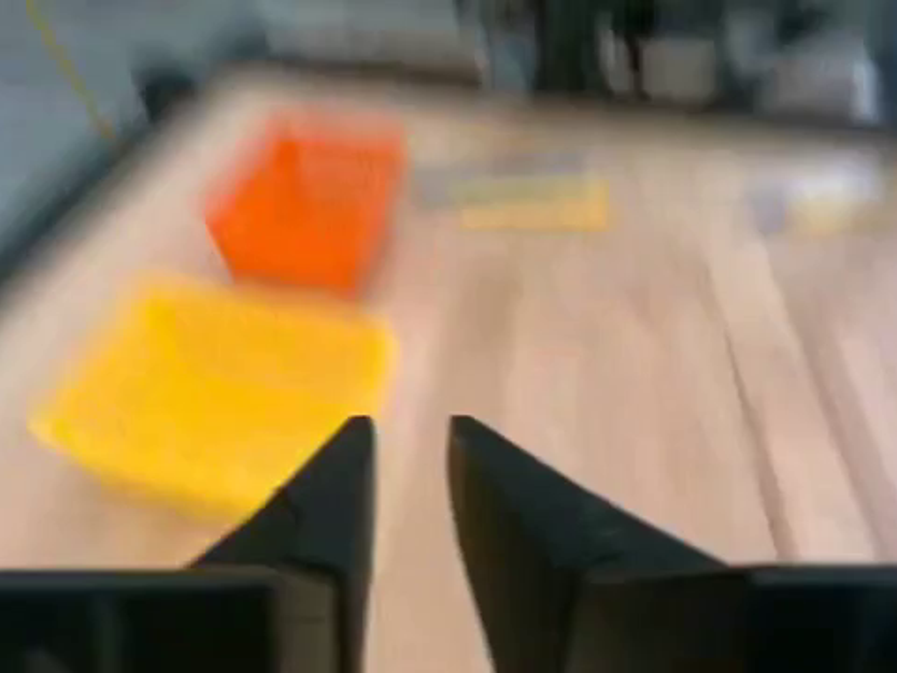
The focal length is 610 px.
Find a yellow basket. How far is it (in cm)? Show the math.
Pixel: (225, 374)
Endpoints: (176, 502), (243, 294)
Size in pixels = sqrt((243 - 176)**2 + (502 - 294)**2) = 219 px
Actual size ~ 12.2 cm
Distance from the camera = focal length * actual size / size in pixels = 610 * 12.2 / 219 = 34.0 cm
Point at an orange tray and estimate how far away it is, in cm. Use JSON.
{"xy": [286, 242], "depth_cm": 39.8}
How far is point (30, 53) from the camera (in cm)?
280.5
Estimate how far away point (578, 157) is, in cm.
55.5
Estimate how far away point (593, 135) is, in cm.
58.6
